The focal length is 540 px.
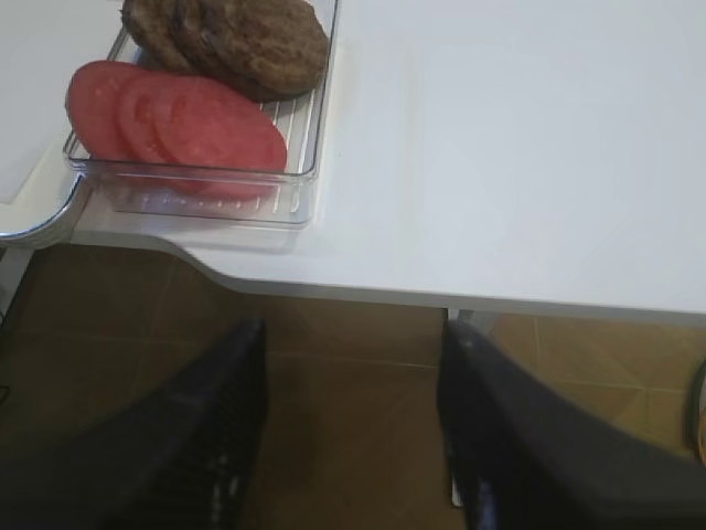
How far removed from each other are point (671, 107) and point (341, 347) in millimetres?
822

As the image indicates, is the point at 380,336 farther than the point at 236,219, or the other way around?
the point at 380,336

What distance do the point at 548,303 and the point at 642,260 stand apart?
6.6cm

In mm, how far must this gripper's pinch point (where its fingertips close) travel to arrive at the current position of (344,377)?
978

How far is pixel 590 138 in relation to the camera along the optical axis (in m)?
0.37

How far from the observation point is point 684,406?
41.11 inches

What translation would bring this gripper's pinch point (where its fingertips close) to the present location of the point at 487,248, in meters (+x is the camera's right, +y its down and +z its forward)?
(0.078, -0.025, 0.195)

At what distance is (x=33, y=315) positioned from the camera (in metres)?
1.12

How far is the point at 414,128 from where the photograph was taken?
0.37m

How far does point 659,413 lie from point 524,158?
2.980 ft

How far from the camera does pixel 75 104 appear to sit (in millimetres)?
285

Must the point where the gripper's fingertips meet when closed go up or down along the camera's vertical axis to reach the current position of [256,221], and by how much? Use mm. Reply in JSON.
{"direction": "up", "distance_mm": 41}

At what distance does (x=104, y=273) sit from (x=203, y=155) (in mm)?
995

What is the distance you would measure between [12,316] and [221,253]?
3.404ft

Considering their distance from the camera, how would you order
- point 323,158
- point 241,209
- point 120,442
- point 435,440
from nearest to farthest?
point 120,442
point 241,209
point 323,158
point 435,440

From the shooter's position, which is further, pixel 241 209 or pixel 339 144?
pixel 339 144

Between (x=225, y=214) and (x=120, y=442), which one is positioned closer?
(x=120, y=442)

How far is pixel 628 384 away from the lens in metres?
1.07

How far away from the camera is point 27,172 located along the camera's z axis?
1.113 ft

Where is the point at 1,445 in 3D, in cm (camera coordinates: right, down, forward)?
(-64.5, 35.9, 98.6)

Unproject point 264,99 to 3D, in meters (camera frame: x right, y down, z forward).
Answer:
(-0.061, -0.098, 0.357)

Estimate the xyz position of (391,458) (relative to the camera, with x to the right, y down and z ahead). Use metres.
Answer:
(0.064, 0.387, 0.997)

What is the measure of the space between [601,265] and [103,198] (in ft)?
0.97

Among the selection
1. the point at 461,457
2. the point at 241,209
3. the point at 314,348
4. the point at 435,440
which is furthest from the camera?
the point at 314,348

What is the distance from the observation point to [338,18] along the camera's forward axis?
393 millimetres

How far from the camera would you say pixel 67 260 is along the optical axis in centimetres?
119.7

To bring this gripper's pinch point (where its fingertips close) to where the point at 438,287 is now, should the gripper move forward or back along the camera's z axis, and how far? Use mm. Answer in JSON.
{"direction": "forward", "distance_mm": 180}
